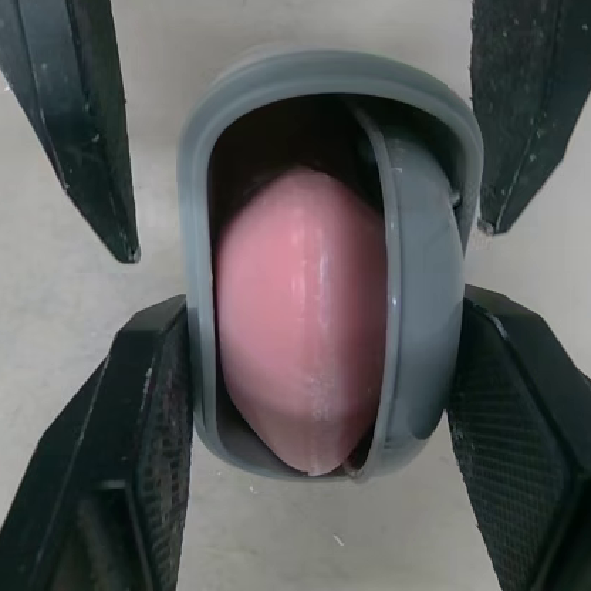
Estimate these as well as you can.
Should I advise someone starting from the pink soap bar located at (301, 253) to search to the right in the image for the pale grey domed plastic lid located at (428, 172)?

Yes

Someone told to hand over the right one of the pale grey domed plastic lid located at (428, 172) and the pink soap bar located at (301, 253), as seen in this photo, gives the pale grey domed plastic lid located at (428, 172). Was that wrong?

No

